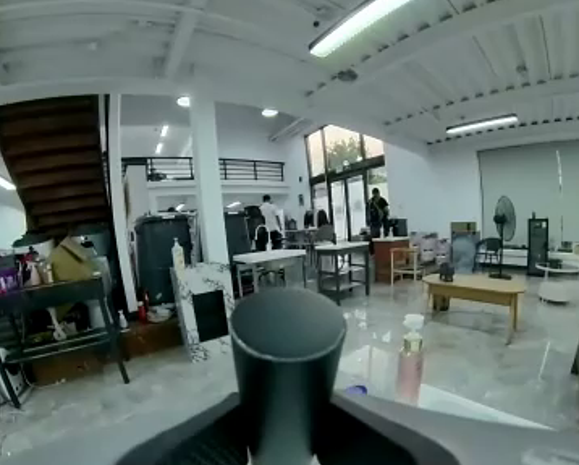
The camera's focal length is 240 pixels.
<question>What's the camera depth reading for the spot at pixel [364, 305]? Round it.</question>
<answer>3.1 metres</answer>
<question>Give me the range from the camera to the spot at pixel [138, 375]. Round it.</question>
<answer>1.6 metres</answer>
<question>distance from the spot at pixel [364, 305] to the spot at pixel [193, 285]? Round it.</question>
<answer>2.3 metres</answer>
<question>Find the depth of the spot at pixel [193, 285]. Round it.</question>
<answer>1.9 metres</answer>
